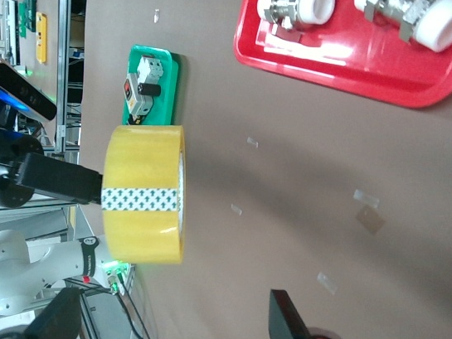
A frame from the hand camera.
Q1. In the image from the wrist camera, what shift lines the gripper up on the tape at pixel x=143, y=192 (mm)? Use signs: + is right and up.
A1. (-28, 44)

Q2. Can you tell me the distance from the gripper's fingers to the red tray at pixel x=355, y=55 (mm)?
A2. 359

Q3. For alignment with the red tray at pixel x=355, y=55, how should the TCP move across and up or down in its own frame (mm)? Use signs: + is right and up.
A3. (199, 181)

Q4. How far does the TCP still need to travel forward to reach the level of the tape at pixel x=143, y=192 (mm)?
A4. 64

